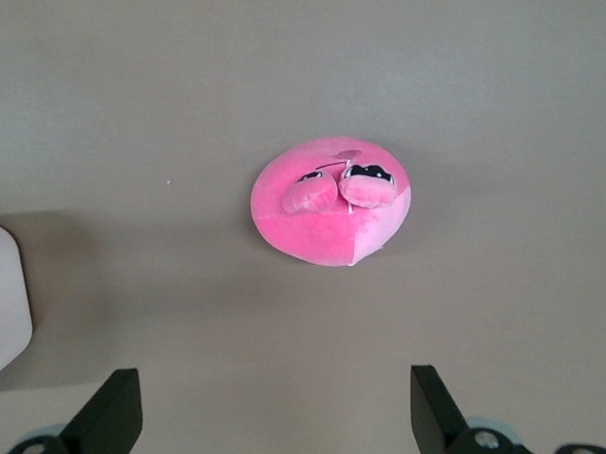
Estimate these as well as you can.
Who's farther from the camera here, the point at column 84, row 12 or the toy at column 333, row 214? Answer: point at column 84, row 12
Does the point at column 540, row 181 appear closer to the camera than the point at column 303, row 226 in this picture? Answer: No.
does the point at column 316, row 369 sit further than 53 cm away from the lens Answer: Yes.
Quick one: depth of the point at column 143, row 108, in centimetres? Answer: 60.8
what depth is the point at column 172, row 133 at
Use centimetres. Answer: 61.3
What's the camera depth reading for the point at column 32, row 151, in centimetres? Answer: 62.2
